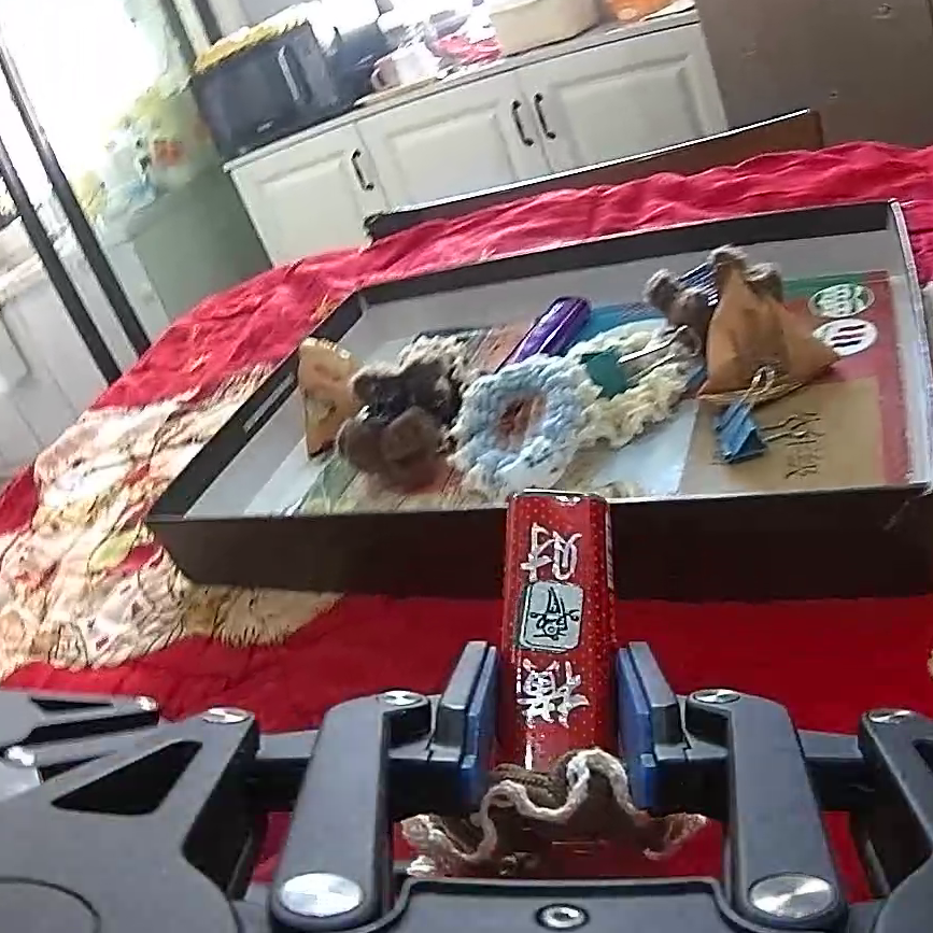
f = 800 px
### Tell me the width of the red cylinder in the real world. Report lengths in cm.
2.0 cm.

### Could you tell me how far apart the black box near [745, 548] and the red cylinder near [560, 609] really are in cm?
9.6 cm.

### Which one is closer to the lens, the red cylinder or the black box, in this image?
The red cylinder.

